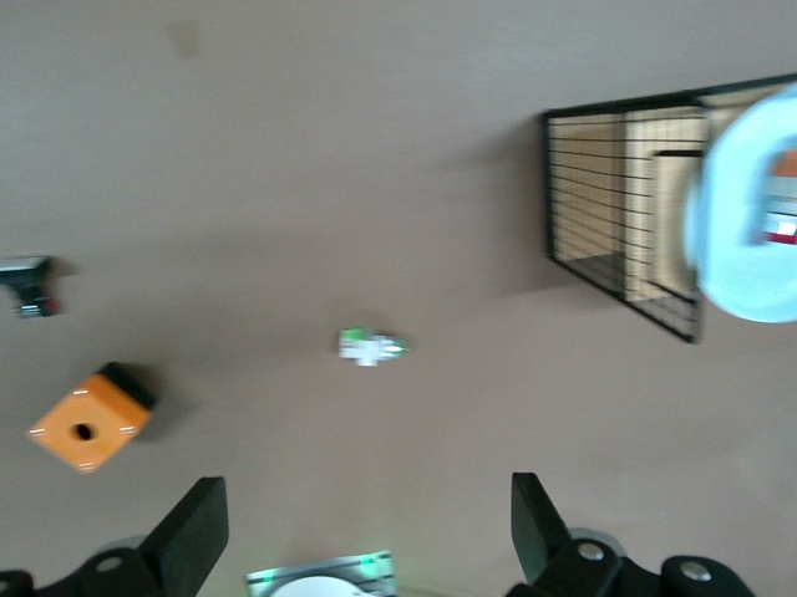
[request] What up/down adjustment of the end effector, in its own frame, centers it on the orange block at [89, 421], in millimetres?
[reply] Move the gripper 82 mm down.
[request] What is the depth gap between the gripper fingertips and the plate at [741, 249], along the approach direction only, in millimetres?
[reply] About 237 mm along the axis.
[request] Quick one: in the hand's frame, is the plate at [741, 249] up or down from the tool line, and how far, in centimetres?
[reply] It's 8.7 cm up in the gripper's frame.
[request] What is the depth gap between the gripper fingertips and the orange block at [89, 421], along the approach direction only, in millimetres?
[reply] About 307 mm along the axis.
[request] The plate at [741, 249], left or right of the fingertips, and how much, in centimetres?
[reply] From here, 28.8 cm right.
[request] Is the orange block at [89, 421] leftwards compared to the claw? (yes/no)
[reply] Yes.
